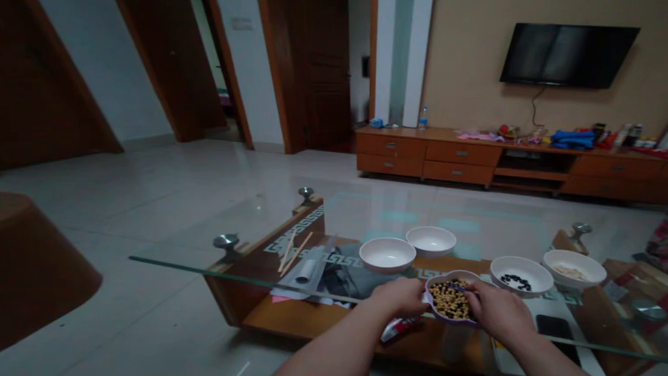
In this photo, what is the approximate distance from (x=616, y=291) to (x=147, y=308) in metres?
1.521

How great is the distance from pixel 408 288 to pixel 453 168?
1.613 metres

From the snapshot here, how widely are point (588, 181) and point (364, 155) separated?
5.068ft

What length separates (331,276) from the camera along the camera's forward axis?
0.933m

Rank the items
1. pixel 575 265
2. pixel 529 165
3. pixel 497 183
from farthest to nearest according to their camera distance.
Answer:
pixel 497 183
pixel 529 165
pixel 575 265

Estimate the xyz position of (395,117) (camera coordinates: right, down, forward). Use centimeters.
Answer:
(48.1, -71.6, 210.1)

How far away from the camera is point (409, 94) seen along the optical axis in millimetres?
1975

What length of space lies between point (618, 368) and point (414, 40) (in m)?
2.226

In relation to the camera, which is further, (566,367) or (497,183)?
(497,183)

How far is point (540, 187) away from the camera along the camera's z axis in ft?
5.333

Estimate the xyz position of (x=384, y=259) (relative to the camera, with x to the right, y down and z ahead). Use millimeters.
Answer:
(102, 193, 540)

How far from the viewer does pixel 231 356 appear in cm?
83.9

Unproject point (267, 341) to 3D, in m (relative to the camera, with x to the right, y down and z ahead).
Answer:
(-0.191, 0.610, 0.858)

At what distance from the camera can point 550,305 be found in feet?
1.924

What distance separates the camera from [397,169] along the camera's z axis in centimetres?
192.8

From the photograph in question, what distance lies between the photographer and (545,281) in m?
0.429

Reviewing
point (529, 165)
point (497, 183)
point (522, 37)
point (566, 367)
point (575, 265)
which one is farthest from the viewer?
point (522, 37)

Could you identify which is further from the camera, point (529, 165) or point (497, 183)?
point (497, 183)

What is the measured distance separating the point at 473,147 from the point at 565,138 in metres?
0.594

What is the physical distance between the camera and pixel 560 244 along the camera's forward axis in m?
0.732

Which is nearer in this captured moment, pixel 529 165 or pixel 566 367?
pixel 566 367

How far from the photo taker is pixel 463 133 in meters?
1.803

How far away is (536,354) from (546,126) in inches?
79.93
